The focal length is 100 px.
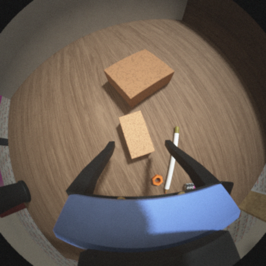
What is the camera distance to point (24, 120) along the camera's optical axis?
0.23m

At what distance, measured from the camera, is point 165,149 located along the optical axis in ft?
0.66

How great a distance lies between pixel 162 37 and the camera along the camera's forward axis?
255 millimetres

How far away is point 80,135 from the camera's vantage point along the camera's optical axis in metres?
0.21

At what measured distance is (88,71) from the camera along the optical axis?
238 mm

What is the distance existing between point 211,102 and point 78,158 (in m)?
0.36

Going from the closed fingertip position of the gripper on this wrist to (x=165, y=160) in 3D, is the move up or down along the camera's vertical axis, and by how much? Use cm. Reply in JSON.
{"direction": "down", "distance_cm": 4.2}

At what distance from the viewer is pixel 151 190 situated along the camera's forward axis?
0.19m

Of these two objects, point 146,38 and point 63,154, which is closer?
point 63,154

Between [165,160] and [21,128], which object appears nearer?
[165,160]

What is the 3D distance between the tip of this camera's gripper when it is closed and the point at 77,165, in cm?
15.8

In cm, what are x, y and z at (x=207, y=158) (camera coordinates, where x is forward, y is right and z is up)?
(19.4, 17.6, -5.9)

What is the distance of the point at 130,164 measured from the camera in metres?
0.20

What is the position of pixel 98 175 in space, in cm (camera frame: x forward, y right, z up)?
(8.7, -3.2, -4.0)

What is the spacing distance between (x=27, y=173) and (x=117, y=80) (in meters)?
0.42

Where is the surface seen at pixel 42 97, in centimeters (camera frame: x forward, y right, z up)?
(23.6, -30.6, 12.0)

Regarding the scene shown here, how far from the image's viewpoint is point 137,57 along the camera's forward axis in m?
0.19

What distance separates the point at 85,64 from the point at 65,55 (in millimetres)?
157

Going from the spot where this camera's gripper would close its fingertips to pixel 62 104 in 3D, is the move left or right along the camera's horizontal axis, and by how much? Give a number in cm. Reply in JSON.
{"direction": "left", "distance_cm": 19.8}

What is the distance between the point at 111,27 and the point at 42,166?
0.59 m

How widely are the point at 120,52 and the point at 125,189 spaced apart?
366 mm

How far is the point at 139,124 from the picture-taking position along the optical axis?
0.589ft

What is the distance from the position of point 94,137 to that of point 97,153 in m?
0.04

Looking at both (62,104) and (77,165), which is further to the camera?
(62,104)

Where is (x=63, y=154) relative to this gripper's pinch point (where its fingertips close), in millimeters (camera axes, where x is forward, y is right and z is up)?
(63, -179, -39)
